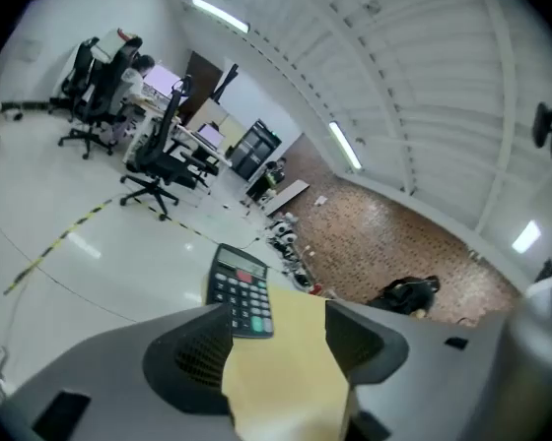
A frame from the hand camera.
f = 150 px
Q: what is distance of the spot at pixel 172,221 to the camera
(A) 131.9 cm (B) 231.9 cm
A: (A) 131.9 cm
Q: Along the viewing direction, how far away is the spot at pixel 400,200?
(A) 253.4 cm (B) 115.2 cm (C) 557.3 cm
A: (A) 253.4 cm
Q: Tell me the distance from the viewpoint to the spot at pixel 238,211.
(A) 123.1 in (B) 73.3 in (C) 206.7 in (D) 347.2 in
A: (A) 123.1 in
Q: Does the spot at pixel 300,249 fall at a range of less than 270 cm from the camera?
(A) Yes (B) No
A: (B) No
